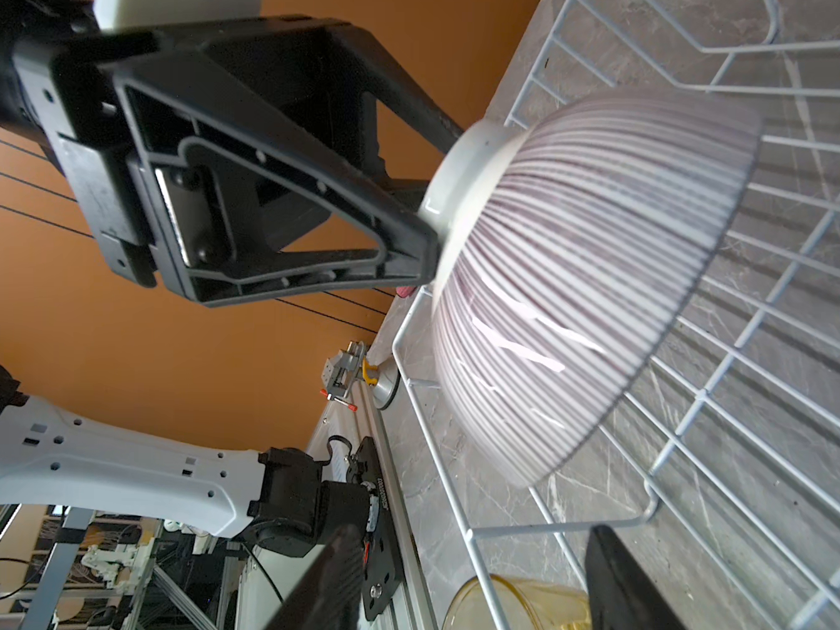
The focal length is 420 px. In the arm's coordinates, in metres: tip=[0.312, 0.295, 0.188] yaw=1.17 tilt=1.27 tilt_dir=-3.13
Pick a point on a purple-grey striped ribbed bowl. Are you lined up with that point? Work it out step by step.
Purple-grey striped ribbed bowl: at (592, 243)
Spot straight below the gripper: (788, 574)
Error right in the picture: about 0.052 m, ignoring height (the point only appears left of the landing spot because of the viewpoint)
Error up in the picture: about 0.039 m
Picture right, in the arm's axes = (cos(yaw), sin(yaw)) = (cos(1.17), sin(1.17)) = (0.390, 0.921)
Picture up, in the arm's axes = (-sin(yaw), cos(yaw)) = (-0.921, 0.390)
Move = error right * picture right + error up * picture up = 0.052 * (0.390, 0.921) + 0.039 * (-0.921, 0.390) = (-0.016, 0.063) m
New position = tip + move = (0.312, 0.295) + (-0.016, 0.063) = (0.296, 0.358) m
Length of the move = sqrt((-0.016)^2 + 0.063^2) = 0.065 m
Lined up (within 0.02 m)? 0.065 >= 0.02, so no
